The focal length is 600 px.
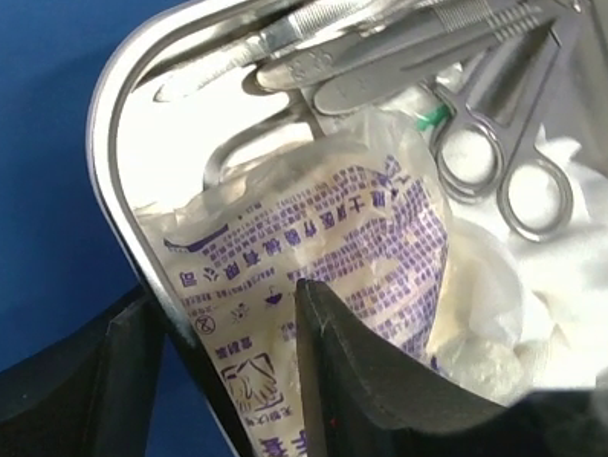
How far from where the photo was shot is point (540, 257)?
191mm

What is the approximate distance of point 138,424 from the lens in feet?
0.370

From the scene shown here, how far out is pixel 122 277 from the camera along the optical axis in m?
0.157

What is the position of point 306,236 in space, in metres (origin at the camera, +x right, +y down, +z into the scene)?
(0.000, 0.002, 0.145)

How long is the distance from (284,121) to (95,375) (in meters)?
0.095

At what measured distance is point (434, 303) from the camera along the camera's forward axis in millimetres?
175

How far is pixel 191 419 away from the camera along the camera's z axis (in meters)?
0.169

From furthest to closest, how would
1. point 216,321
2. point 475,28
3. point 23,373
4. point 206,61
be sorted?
1. point 475,28
2. point 206,61
3. point 216,321
4. point 23,373

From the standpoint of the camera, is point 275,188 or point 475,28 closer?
point 275,188

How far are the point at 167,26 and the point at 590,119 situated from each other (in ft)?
0.543

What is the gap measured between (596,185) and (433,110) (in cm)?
7.3

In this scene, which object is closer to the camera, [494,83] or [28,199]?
[28,199]

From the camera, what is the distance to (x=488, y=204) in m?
0.184

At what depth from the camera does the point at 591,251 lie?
198 mm

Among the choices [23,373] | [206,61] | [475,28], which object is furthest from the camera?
[475,28]

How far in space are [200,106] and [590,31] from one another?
5.87 inches

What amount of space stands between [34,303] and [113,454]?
0.223ft

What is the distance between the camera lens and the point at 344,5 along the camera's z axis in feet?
0.538

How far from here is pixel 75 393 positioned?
79 millimetres

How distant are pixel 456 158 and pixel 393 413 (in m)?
0.123

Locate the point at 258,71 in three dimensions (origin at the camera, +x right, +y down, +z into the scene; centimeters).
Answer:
(-1.2, -4.2, 15.9)

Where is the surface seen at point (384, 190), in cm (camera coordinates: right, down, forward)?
(2.0, -1.0, 15.7)
